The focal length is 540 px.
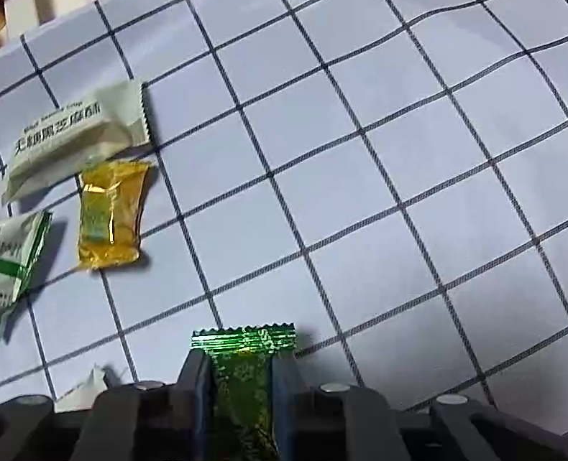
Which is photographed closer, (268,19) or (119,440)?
(119,440)

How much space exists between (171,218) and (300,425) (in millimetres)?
143

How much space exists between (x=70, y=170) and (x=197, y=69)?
2.92 inches

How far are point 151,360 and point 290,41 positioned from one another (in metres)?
0.149

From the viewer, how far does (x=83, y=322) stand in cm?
21.4

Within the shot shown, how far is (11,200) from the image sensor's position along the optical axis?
221 millimetres

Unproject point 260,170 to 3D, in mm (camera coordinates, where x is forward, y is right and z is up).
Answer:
(216, -9, 24)

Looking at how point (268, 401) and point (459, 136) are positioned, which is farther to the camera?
point (459, 136)

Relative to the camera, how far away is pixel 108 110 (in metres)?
0.218

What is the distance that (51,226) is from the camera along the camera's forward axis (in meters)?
0.230

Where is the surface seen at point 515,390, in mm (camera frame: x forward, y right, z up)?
(173, 84, -57)

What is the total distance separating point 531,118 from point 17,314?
0.781 feet

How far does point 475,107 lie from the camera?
0.204 meters

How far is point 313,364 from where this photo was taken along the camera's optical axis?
191mm

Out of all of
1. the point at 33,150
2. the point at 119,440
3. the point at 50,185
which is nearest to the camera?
the point at 119,440

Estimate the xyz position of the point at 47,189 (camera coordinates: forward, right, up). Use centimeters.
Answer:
(23.6, -11.1, 1.9)

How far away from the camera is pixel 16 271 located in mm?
214

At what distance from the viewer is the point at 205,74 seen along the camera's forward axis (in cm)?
23.4

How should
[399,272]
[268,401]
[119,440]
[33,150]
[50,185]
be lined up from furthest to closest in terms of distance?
[50,185]
[33,150]
[399,272]
[268,401]
[119,440]

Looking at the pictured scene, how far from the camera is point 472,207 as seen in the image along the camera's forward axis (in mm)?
194

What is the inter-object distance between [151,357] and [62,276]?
5.7 cm

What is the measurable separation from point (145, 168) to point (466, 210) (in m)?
0.129

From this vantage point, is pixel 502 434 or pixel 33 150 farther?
pixel 33 150
